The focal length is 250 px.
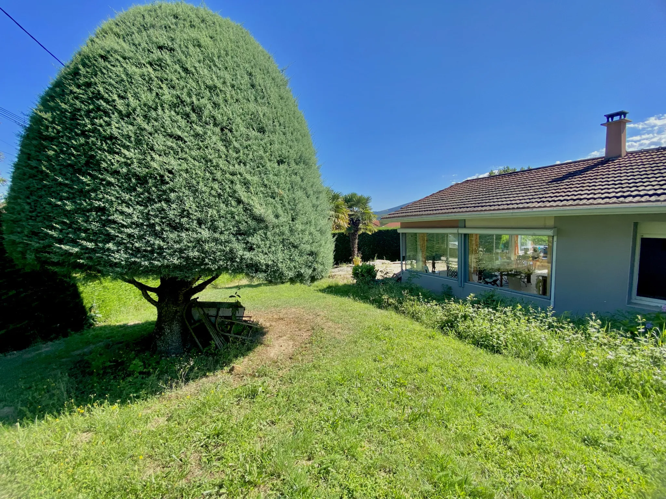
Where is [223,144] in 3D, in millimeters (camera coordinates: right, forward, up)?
(-1685, 3781, 1620)

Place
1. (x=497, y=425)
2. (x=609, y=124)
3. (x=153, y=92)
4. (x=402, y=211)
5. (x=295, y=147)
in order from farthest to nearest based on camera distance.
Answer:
(x=402, y=211), (x=609, y=124), (x=295, y=147), (x=153, y=92), (x=497, y=425)

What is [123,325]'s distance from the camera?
7.21 m

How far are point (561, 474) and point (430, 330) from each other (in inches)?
144

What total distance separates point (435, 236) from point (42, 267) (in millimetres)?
11198

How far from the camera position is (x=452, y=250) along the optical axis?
9.66 metres

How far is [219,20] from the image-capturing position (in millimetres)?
4293

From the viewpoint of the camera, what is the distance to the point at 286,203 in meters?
4.36

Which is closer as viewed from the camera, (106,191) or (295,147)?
(106,191)

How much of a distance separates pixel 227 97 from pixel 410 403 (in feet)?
17.3

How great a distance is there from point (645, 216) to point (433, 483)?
725cm

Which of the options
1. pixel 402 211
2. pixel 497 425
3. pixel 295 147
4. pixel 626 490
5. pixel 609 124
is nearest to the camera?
pixel 626 490

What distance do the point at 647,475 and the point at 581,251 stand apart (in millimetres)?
5681

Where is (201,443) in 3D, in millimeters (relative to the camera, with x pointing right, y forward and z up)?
(-1461, 2729, -2156)

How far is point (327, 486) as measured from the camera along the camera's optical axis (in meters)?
2.22

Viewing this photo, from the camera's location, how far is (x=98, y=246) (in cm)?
327

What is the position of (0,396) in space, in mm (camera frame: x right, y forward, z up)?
(-4899, 3625, -2166)

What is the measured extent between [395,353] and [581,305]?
5298 mm

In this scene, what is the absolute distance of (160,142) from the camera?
11.1 ft

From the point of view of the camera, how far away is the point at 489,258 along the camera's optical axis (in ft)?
28.3

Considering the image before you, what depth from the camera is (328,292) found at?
10781mm

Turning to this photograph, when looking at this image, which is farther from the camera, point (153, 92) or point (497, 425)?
point (153, 92)

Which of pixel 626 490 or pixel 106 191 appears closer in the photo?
pixel 626 490
